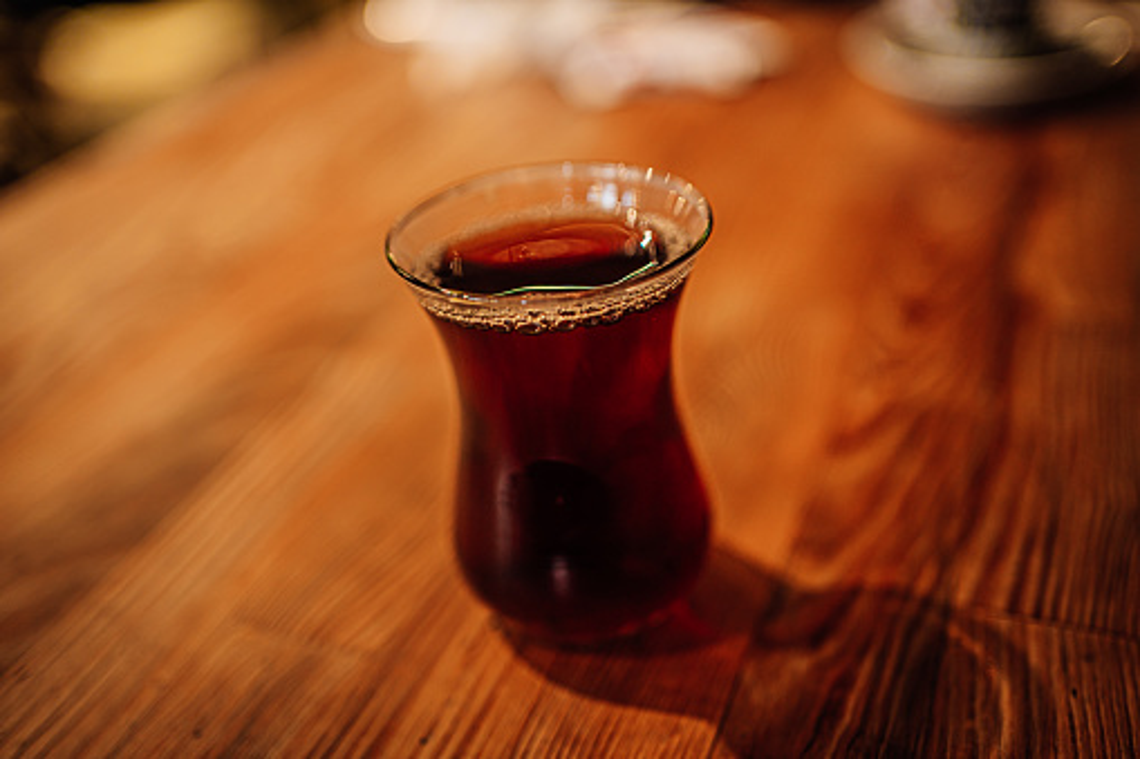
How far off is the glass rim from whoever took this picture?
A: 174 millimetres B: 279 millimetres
B
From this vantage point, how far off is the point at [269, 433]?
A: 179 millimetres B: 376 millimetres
B
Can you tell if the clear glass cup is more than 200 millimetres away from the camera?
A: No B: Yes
B
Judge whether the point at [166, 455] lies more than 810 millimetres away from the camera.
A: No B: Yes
A
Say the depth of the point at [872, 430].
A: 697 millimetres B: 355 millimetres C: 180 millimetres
B
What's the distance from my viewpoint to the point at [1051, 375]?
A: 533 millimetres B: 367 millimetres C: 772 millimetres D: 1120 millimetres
B
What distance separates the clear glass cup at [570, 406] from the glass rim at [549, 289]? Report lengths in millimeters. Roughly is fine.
23 millimetres
